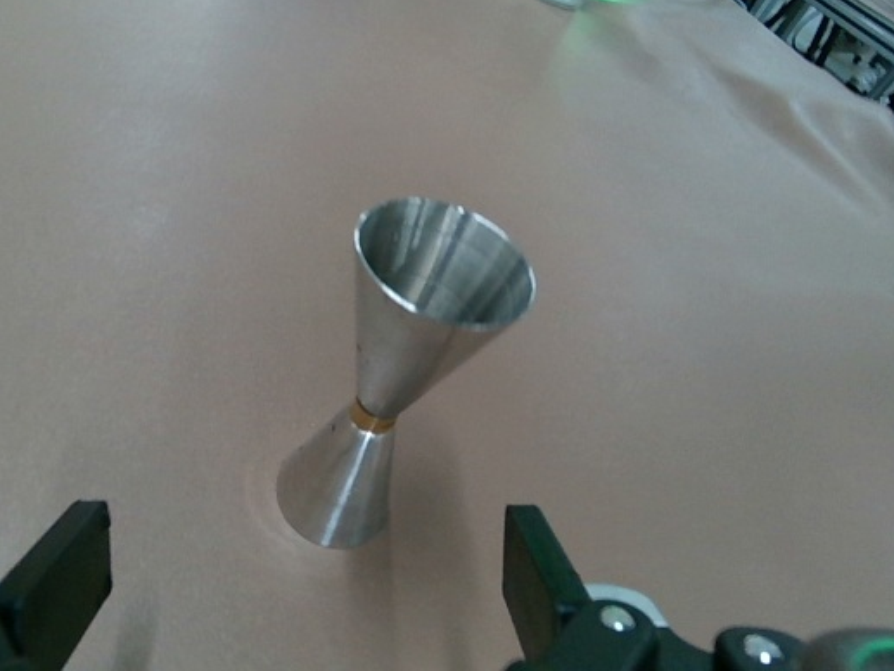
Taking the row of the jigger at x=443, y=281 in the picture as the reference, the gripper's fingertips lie below it.
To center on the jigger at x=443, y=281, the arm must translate right.
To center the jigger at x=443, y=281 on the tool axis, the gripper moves 36 millimeters right and 55 millimeters up.
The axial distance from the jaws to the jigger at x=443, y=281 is 31 millimeters.
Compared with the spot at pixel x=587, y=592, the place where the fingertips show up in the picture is higher.
